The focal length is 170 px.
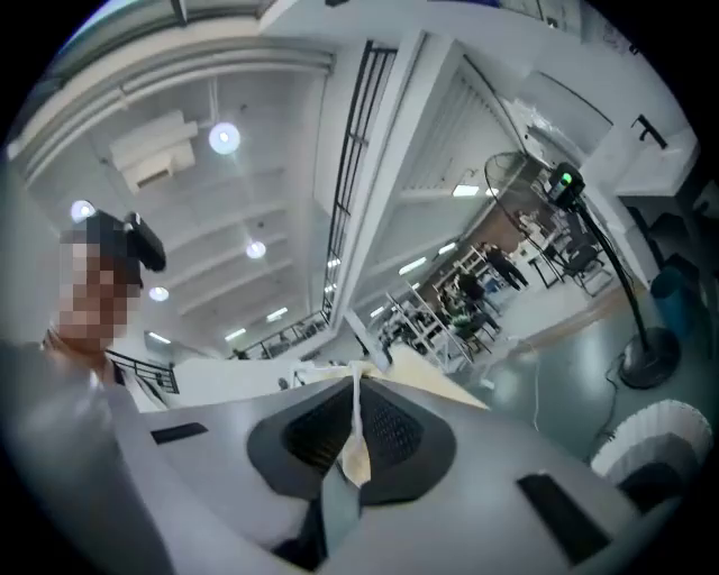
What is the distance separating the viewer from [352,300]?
4.422m

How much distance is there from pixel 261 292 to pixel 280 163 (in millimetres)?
5128

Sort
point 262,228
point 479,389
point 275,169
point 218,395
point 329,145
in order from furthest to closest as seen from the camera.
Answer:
point 262,228, point 275,169, point 218,395, point 329,145, point 479,389

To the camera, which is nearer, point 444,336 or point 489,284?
point 444,336

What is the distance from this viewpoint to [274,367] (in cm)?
435.3

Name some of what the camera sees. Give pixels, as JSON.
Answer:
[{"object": "white ribbed laundry basket", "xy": [654, 441]}, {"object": "cloth", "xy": [357, 450]}]

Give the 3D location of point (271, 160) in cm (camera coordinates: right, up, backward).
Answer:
(-217.3, 333.0, -327.7)

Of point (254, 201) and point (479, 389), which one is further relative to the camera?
point (254, 201)

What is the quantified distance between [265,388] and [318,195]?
5007 mm

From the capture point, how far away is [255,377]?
3842 millimetres

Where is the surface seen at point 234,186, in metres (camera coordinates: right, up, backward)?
(-3.132, 2.696, -3.267)

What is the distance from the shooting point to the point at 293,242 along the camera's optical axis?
5718 millimetres

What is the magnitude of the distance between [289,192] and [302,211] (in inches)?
29.92

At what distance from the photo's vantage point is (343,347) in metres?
6.463

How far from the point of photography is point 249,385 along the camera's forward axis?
358.6 cm

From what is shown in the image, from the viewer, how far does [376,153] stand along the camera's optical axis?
1.614 m

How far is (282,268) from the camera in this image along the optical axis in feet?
21.391

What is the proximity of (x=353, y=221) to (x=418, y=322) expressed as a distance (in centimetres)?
209.1
